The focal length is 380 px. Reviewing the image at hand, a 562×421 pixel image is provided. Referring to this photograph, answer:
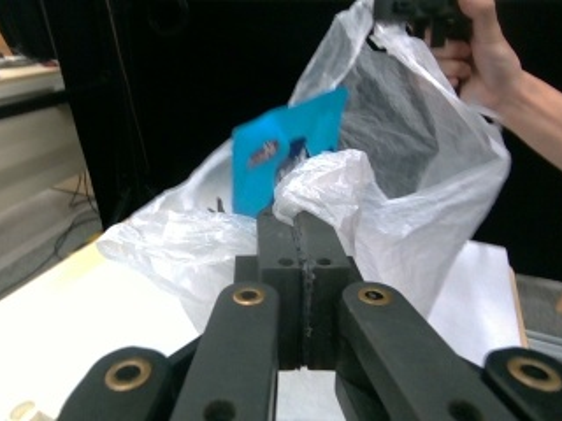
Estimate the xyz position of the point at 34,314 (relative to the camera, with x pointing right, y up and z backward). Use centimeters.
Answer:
(-28.4, -12.1, -41.7)

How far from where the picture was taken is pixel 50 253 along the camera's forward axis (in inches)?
63.77

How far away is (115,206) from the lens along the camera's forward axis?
5.129ft

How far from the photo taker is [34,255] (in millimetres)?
1604

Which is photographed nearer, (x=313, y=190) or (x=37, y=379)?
(x=313, y=190)

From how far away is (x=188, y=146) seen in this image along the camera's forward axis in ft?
5.197

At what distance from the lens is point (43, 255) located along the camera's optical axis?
1608 millimetres

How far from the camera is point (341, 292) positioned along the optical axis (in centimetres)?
7.3

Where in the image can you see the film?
(320, 179)

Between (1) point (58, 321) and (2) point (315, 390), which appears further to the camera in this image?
(1) point (58, 321)

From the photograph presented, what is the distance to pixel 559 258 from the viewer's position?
4.722 ft

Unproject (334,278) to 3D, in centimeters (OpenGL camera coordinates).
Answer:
(1.1, -1.4, -8.0)

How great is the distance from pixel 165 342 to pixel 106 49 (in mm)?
1293

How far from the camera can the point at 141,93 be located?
147.1 cm

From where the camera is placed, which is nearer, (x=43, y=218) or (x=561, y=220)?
(x=561, y=220)

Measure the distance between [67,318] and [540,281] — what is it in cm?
184.0

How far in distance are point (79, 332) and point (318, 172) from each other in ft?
1.281

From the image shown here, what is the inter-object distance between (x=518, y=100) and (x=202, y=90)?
1.249m
